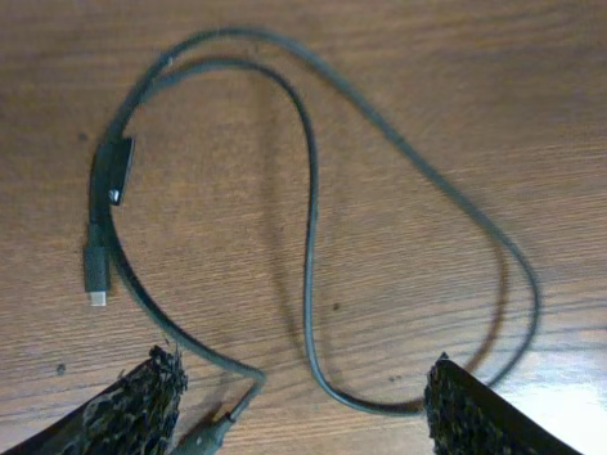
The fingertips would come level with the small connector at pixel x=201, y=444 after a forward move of 6.8 cm.
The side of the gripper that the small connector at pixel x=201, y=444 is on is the left.
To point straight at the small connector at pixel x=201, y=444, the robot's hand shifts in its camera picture down.
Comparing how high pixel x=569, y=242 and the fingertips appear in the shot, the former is higher.
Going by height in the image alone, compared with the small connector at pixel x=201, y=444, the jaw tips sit higher.
